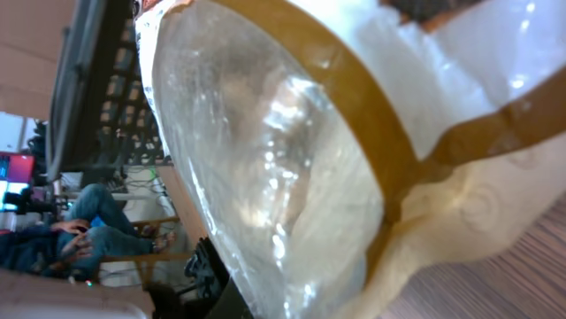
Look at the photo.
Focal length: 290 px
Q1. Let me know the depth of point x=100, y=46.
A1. 0.330 m from the camera.

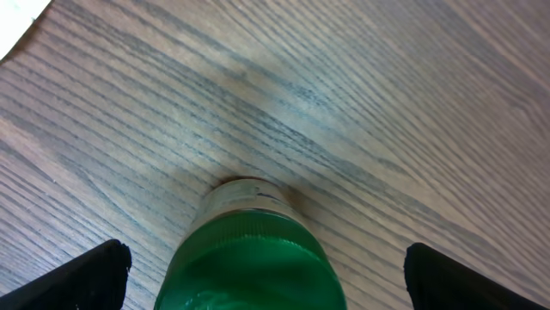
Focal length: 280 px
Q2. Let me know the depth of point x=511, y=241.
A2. 0.196 m from the camera.

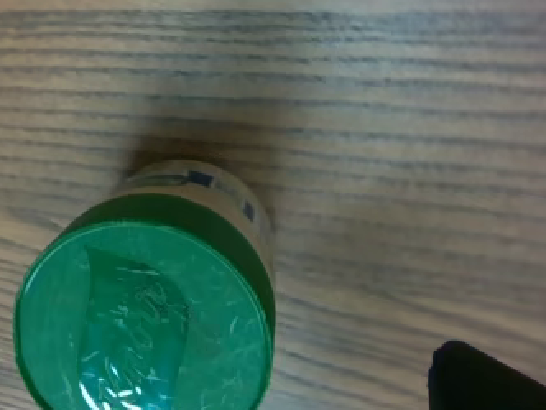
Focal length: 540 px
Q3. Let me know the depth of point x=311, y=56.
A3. 0.193 m from the camera.

